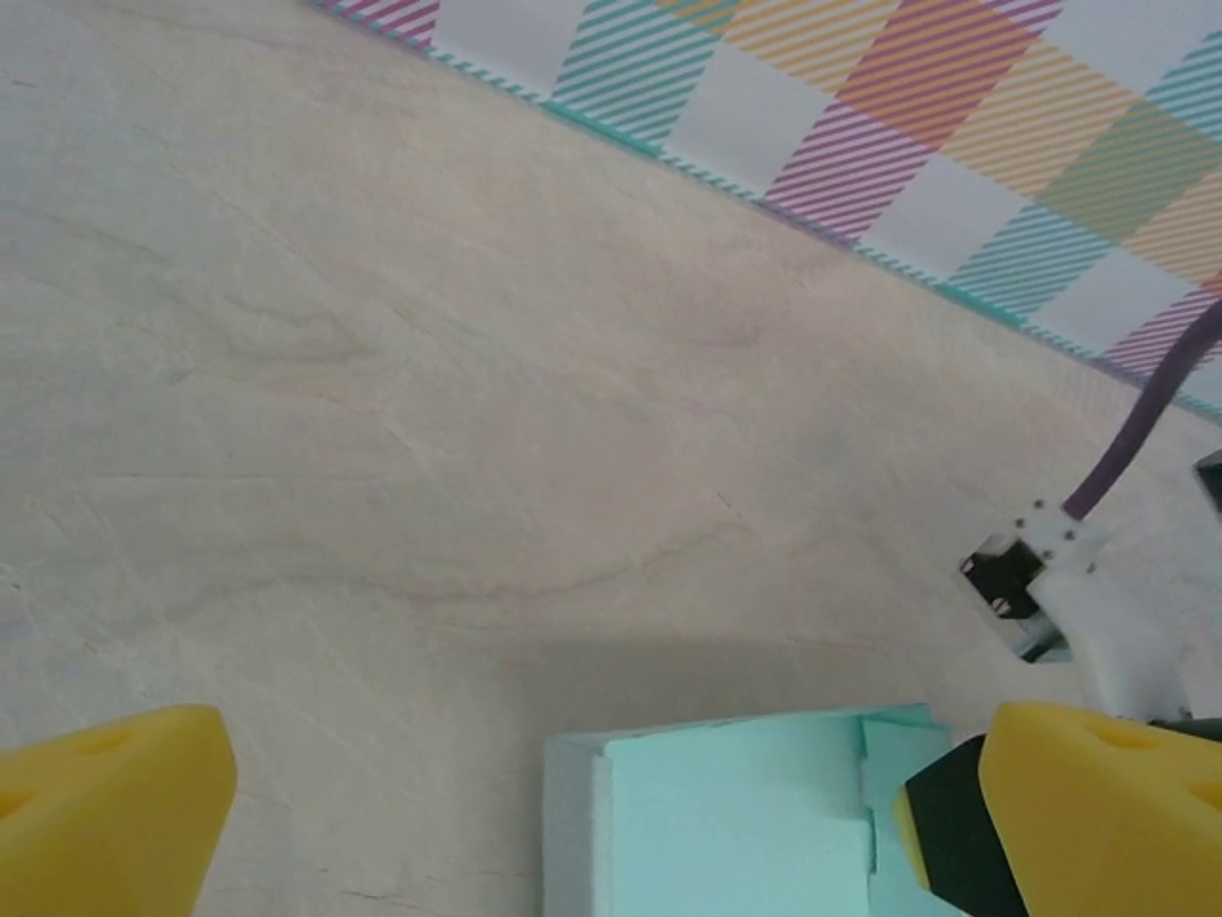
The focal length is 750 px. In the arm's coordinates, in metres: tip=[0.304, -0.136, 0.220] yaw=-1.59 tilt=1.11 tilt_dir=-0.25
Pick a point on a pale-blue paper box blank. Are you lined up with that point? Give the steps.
Pale-blue paper box blank: pixel (757, 816)
Going straight down, the gripper lands at: (346, 888)
Offset right in the image ~ 0.146 m
Offset up in the image ~ 0.028 m
Image right, in the arm's axes = (cos(yaw), sin(yaw)) = (cos(-1.59), sin(-1.59)) = (-0.019, -1.000)
Image up, in the arm's axes = (-sin(yaw), cos(yaw)) = (1.000, -0.019)
Move = offset right * image right + offset up * image up = 0.146 * (-0.019, -1.000) + 0.028 * (1.000, -0.019) = (0.025, -0.147) m
Goal = tip + move = (0.304, -0.136) + (0.025, -0.147) = (0.329, -0.283) m
Length of the move = sqrt(0.025**2 + (-0.147)**2) = 0.149 m
Lined up (within 0.02 m)? 0.149 >= 0.02, so no
